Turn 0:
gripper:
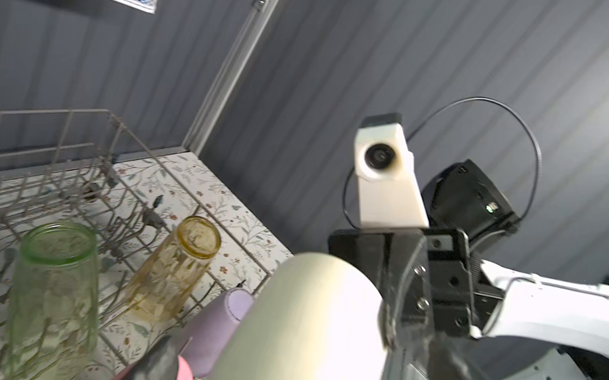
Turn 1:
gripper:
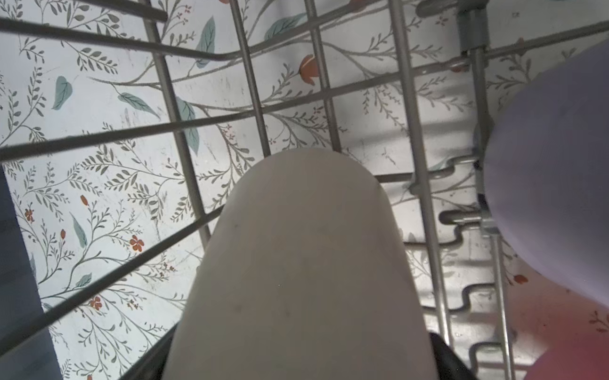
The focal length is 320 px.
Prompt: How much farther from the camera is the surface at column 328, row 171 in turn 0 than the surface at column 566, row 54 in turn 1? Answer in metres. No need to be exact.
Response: 0.65

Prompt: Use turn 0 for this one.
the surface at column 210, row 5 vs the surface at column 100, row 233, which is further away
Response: surface at column 210, row 5

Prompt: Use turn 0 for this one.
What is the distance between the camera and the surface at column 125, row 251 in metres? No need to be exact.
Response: 0.54

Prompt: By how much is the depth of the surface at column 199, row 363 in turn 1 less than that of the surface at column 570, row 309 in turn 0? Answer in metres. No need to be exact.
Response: 0.26

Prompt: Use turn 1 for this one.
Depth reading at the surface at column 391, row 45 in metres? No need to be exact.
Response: 0.17

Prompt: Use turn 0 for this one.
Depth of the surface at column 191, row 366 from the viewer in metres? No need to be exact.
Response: 0.42

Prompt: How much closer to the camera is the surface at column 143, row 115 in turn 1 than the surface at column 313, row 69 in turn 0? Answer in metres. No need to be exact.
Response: 0.52

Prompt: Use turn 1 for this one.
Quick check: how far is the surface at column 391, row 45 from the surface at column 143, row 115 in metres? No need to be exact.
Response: 0.18

